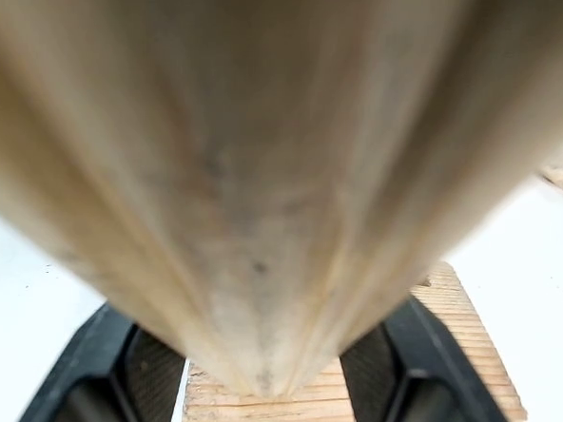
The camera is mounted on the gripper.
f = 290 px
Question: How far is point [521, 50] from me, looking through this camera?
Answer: Approx. 3.5 centimetres.

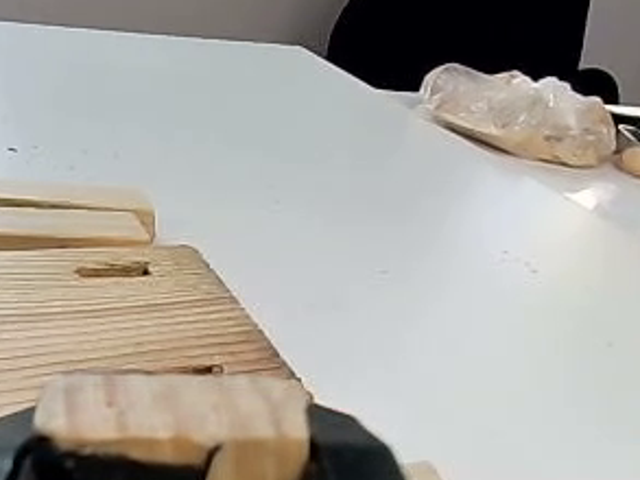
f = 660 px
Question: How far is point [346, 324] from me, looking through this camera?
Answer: Approx. 32.5 centimetres.

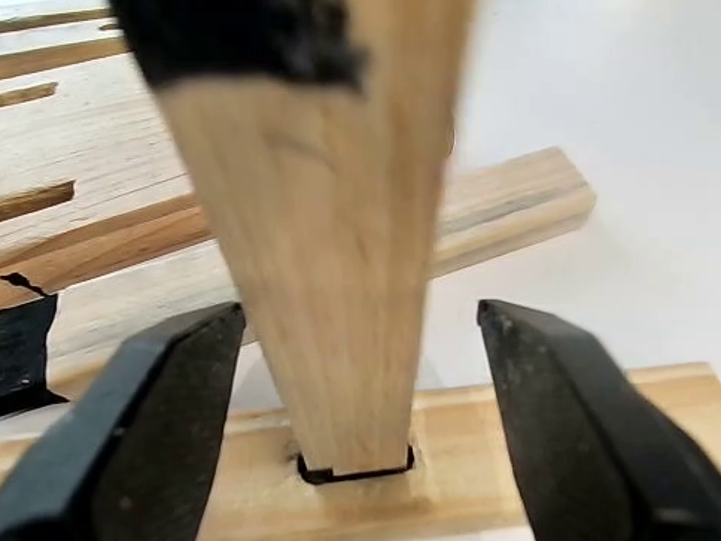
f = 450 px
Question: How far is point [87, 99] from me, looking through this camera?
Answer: Approx. 22.6 centimetres.

